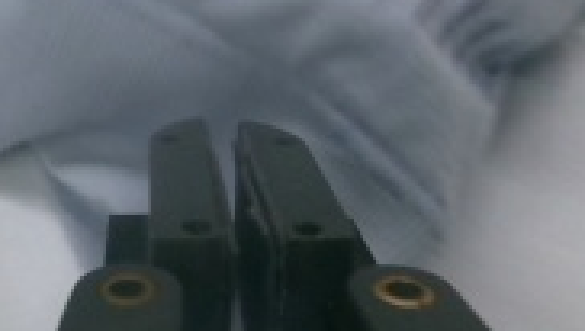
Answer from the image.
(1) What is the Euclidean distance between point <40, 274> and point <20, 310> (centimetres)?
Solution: 0.8 centimetres
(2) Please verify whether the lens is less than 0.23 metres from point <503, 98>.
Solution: Yep.
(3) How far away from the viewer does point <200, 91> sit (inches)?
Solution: Point <200, 91> sits about 4.9 inches away.
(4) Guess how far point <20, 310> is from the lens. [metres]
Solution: 0.134 metres.
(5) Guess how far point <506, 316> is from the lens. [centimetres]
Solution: 14.2 centimetres, roughly.
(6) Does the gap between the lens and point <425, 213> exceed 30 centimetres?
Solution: Nope.
